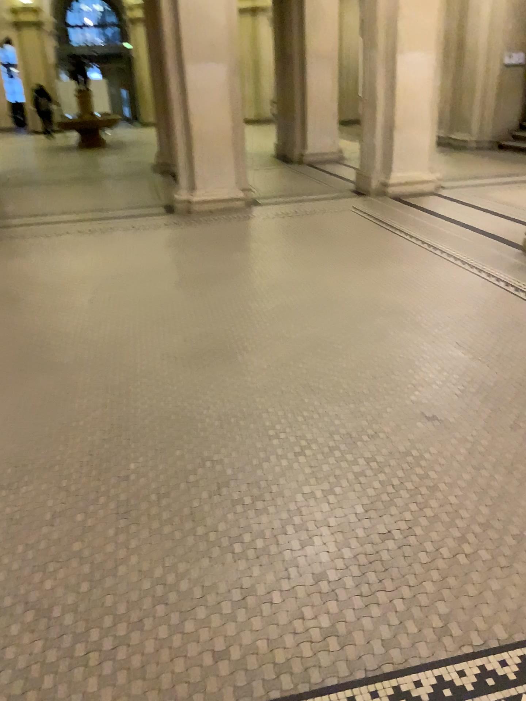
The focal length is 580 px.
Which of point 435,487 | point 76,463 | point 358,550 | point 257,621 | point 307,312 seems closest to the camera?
point 257,621

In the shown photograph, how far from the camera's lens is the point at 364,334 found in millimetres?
3639

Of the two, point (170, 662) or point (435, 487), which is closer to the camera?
point (170, 662)

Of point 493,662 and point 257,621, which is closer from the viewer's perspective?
point 493,662

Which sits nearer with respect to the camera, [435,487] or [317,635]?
[317,635]

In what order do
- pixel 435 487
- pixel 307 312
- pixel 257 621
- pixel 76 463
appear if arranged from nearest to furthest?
pixel 257 621, pixel 435 487, pixel 76 463, pixel 307 312

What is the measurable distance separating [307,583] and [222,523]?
0.41 m

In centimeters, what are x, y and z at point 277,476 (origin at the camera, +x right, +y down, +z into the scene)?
(6, 54, 236)

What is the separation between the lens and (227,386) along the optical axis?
3084mm

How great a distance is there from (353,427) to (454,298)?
1.89 metres

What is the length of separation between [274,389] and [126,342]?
1.16m

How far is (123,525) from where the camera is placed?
213 centimetres

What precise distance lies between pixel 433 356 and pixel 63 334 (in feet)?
7.76

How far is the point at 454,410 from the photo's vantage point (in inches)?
109

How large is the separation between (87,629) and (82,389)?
5.28ft

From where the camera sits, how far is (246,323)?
12.8 ft

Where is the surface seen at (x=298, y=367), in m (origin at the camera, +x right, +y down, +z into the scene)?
(0.21, 0.13, 3.25)

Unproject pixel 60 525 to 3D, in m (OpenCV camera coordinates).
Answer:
(-0.74, 0.68, 2.15)

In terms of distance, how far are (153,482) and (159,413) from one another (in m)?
0.54

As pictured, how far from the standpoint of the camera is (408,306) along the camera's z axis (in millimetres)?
4047

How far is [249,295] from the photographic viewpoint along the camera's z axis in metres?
4.39

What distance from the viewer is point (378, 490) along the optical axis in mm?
2258

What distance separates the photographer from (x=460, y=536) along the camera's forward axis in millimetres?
2006
